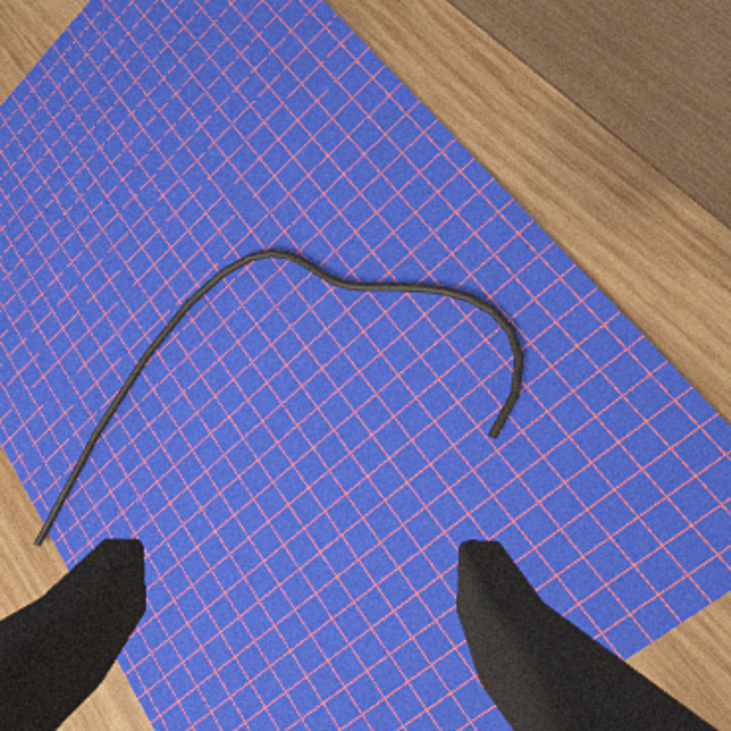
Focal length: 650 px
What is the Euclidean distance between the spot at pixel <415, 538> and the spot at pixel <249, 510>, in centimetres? 8.6
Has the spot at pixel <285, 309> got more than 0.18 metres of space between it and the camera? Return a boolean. true
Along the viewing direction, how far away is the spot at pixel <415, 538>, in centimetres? 29.6
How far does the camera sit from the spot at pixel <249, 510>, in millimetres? 324
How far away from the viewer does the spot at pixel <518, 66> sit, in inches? 12.0
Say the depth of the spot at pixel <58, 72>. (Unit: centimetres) 39.4
